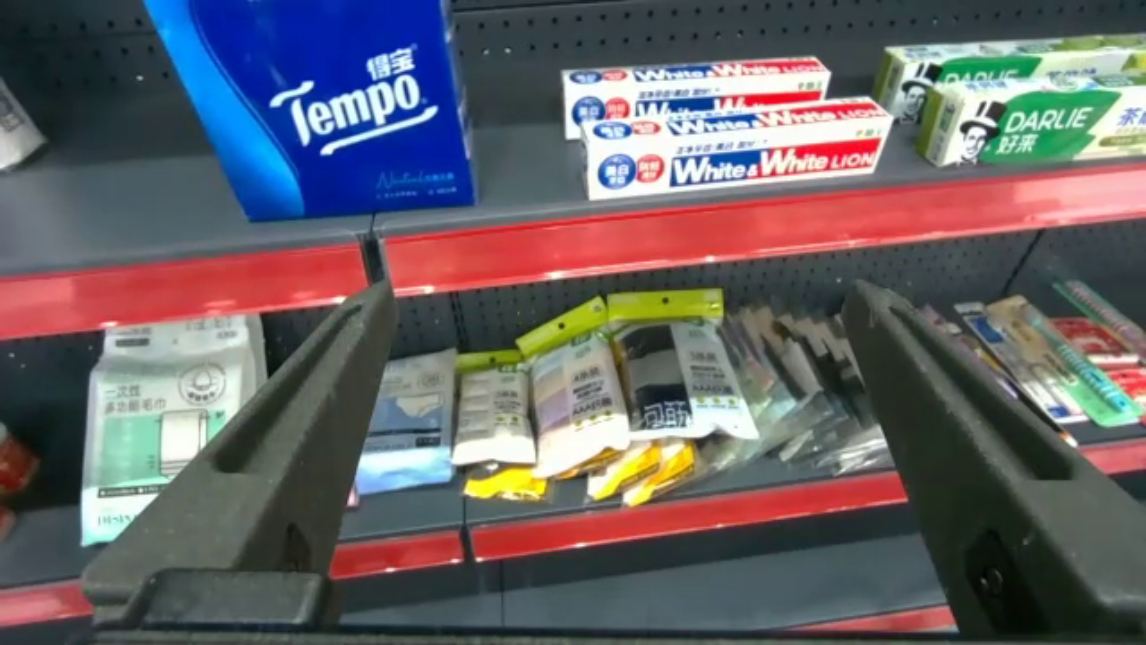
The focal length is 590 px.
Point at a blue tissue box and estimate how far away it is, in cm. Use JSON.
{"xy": [321, 99], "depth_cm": 35.3}
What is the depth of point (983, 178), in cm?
41.8
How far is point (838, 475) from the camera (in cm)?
68.3
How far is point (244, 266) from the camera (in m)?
0.388
